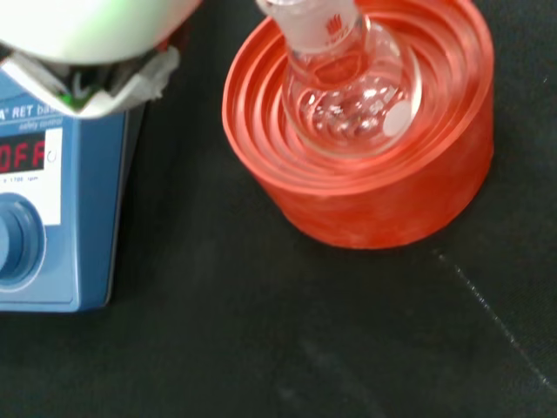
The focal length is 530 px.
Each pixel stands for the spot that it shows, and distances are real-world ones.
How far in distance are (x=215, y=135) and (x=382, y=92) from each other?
0.344 feet

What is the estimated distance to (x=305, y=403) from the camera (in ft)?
0.617

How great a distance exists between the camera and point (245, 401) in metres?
0.195

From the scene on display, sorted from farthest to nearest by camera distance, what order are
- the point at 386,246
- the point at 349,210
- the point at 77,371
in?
1. the point at 77,371
2. the point at 386,246
3. the point at 349,210

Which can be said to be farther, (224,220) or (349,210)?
(224,220)

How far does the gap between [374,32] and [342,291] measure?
3.66 inches

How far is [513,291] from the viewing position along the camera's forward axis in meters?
0.181

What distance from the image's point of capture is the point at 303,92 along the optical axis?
0.178 metres

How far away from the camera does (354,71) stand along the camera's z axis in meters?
0.168

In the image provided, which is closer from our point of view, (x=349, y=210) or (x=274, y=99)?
(x=349, y=210)

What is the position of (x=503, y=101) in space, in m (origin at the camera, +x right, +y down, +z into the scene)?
(0.089, -0.043, 0.213)

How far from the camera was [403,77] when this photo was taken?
0.179 m

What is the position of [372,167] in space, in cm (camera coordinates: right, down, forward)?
(3.1, -1.4, 17.8)

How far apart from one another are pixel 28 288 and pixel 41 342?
0.036 meters

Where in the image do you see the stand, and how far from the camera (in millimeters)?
[366,173], 173 millimeters

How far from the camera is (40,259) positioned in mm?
213

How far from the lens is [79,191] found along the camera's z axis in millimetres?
211

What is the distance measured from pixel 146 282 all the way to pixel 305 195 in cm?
9.8

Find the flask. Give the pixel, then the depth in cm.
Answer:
[353,91], 17.3 cm
